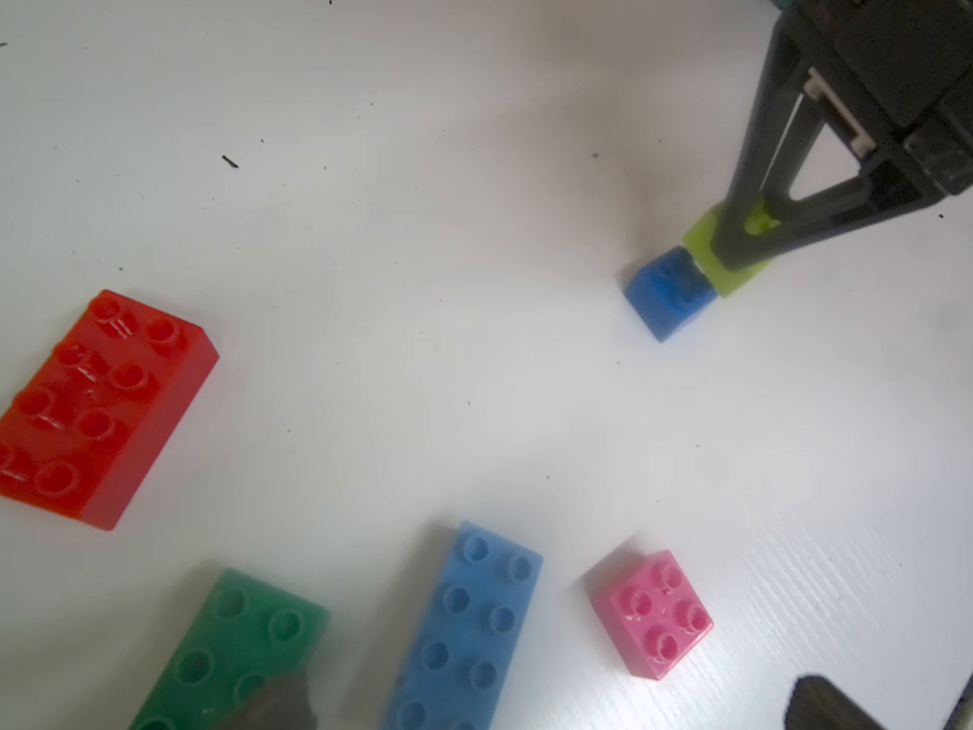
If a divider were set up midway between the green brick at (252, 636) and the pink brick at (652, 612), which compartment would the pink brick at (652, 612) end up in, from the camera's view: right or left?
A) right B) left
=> A)
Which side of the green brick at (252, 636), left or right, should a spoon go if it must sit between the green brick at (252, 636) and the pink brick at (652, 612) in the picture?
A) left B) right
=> B)
